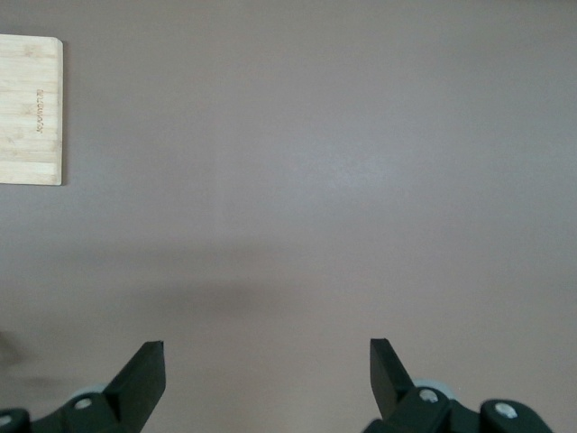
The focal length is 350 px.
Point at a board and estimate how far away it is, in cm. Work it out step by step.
Position in the image: (31, 59)
Opposite edges: (31, 36), (31, 183)
Size in pixels = 183 − 36 = 147 px
Real size ≈ 23.7 cm
Distance from the camera = focal length × real size ÷ size in pixels = 350 × 23.7 ÷ 147 = 56.4 cm
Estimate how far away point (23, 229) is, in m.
0.59
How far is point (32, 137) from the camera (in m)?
0.57
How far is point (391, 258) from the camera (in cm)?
60.1
